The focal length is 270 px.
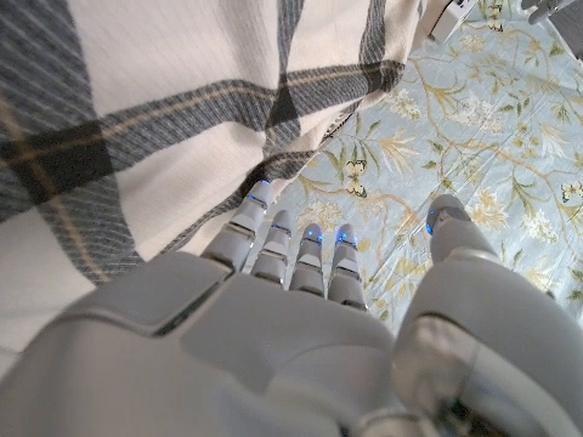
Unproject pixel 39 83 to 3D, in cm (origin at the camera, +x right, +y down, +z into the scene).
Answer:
(-10.0, -5.0, 12.9)

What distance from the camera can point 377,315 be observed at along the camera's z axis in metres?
0.505

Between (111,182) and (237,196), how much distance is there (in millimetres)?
167

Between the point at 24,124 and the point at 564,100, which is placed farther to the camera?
the point at 564,100

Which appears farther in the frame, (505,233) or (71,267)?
(505,233)

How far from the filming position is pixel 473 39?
714mm

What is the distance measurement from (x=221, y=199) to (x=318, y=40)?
18.5cm

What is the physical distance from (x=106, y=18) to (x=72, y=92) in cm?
3.4

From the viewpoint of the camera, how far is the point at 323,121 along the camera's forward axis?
0.328 metres

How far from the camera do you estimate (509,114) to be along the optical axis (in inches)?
25.43

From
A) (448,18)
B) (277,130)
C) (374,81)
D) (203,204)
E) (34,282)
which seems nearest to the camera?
(34,282)

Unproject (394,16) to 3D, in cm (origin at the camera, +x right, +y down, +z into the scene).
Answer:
(12.9, -23.2, 32.6)

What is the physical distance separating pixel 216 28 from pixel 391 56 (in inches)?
10.22

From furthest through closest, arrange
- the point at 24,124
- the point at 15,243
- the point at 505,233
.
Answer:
the point at 505,233 > the point at 15,243 > the point at 24,124

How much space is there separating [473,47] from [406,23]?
0.568 meters

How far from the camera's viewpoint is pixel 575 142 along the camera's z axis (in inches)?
24.97

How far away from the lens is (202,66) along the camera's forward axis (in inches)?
7.29

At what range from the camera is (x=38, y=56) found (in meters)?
0.123

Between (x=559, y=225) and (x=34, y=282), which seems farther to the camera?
(x=559, y=225)

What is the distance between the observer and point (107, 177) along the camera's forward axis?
0.186 meters

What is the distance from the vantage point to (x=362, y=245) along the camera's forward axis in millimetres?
539

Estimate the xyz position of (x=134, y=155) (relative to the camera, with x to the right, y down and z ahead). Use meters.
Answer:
(-0.097, -0.036, 0.192)

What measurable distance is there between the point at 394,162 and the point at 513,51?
0.543m
